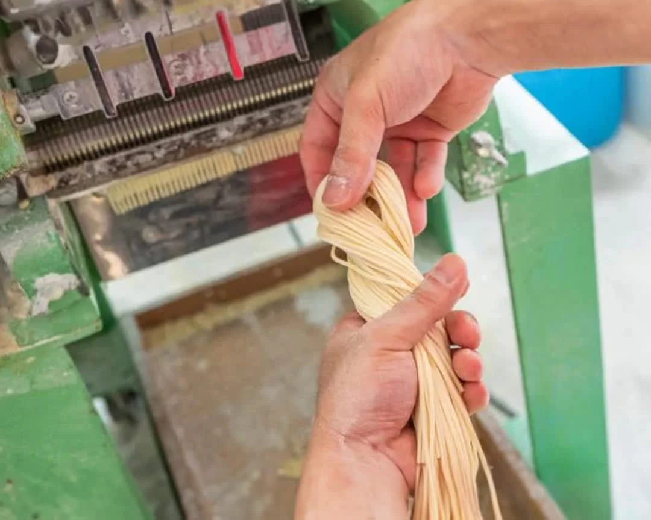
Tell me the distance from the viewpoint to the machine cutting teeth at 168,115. Depth: 100.4 centimetres.
